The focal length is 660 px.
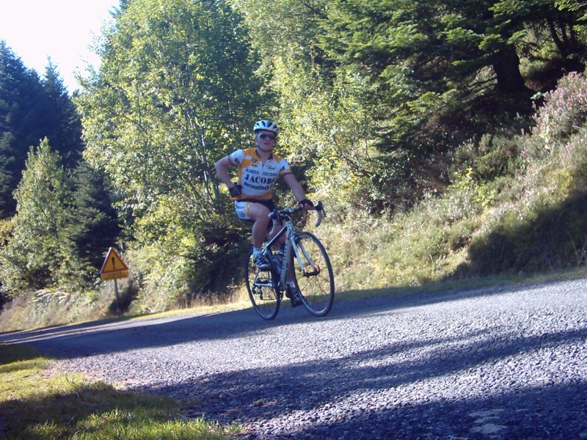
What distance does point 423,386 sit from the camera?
4098 millimetres

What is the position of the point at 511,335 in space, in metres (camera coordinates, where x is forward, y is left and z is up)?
(5.04, -1.68, -0.89)

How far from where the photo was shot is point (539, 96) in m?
16.5

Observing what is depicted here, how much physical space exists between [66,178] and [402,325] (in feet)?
152

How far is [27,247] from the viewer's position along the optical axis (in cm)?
5056

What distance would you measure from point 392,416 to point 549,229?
9919 millimetres

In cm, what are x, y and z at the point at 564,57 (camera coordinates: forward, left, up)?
(1775, -733, 439)

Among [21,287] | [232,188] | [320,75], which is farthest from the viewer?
[21,287]

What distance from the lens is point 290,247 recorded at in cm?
798

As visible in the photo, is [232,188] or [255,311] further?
[255,311]

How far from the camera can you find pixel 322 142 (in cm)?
1912

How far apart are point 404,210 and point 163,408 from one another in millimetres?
14126

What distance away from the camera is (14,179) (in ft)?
212

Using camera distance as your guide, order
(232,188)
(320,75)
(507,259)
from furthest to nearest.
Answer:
(320,75), (507,259), (232,188)

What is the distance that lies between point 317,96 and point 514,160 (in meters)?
6.74

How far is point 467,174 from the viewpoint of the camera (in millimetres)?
16000

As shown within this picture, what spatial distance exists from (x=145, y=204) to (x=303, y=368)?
20762 mm

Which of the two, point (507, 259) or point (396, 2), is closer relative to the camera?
point (507, 259)

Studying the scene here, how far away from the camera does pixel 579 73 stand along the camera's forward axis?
15320 millimetres

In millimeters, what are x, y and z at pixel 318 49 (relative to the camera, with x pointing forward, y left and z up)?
(31984, -1197, 8308)

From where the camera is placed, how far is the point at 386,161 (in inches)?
743

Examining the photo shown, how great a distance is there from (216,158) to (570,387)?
21.3 meters

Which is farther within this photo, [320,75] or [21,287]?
[21,287]
